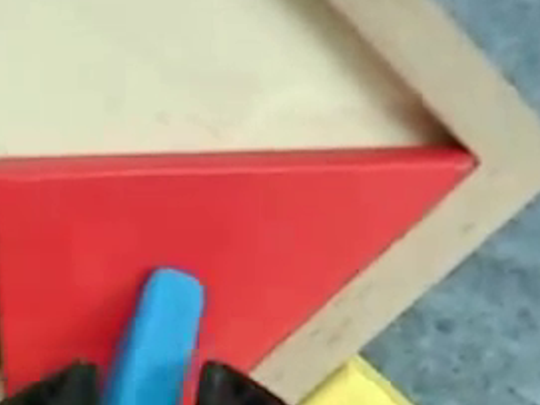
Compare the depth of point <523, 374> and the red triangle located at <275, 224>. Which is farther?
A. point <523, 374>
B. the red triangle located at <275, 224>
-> A
